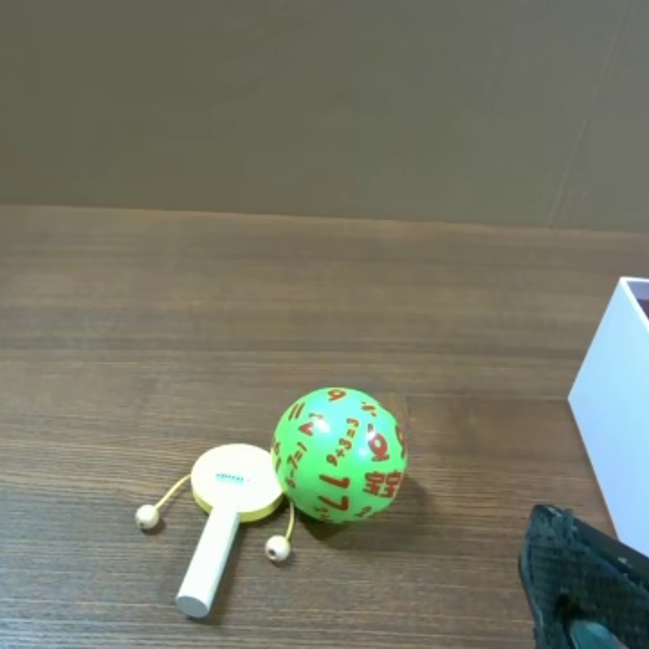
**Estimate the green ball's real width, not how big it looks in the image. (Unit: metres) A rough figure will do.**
0.06

